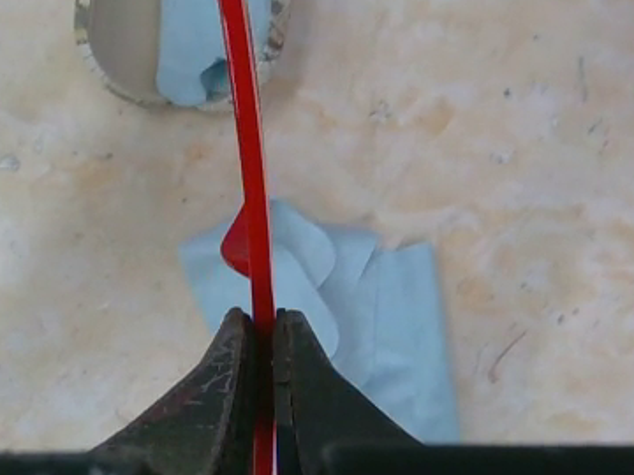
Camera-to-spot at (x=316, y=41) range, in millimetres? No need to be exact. 331
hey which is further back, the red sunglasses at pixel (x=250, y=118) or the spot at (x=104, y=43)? spot at (x=104, y=43)
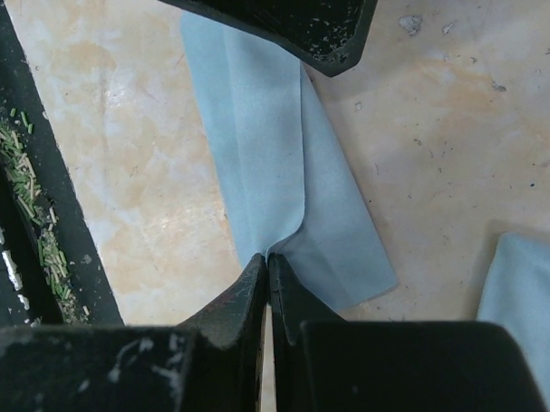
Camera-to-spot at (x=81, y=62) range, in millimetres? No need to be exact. 163
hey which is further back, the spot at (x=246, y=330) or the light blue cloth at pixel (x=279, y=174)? light blue cloth at pixel (x=279, y=174)
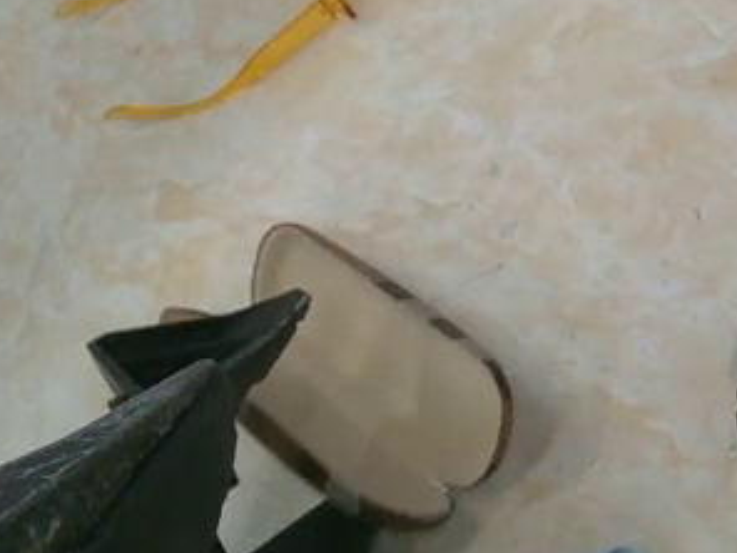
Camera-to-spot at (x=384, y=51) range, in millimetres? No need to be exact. 566
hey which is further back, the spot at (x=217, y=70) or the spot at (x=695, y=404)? spot at (x=217, y=70)
